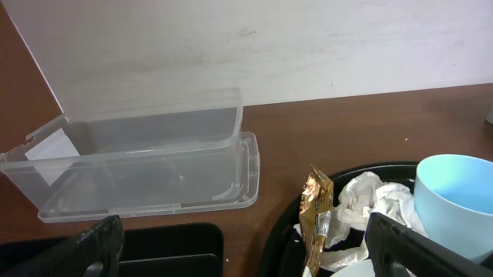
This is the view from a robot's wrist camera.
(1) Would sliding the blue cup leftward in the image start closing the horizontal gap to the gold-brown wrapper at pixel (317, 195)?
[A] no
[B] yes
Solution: B
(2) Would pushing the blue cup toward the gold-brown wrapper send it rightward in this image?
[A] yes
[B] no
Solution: B
